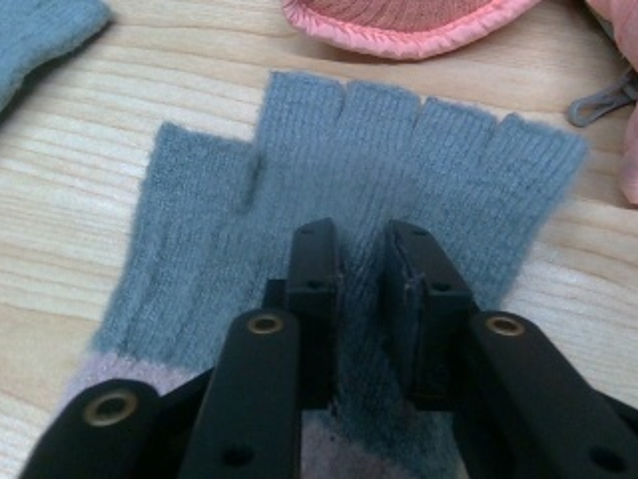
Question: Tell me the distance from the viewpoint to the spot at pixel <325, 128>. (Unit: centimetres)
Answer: 12 centimetres

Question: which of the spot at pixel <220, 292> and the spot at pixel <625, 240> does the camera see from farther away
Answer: The spot at pixel <625, 240>

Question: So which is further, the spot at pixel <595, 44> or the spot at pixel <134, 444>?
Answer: The spot at pixel <595, 44>

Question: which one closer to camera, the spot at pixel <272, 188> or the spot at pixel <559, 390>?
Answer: The spot at pixel <559, 390>

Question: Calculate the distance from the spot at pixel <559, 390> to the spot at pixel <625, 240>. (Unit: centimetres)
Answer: 9 centimetres

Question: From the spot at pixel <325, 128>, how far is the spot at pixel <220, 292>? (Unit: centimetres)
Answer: 5 centimetres

